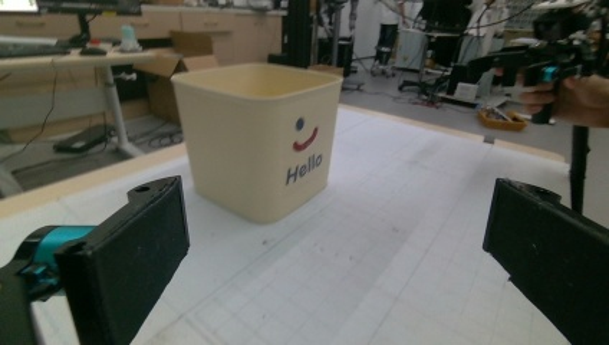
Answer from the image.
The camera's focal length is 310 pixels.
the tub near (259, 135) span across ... 17.7 cm.
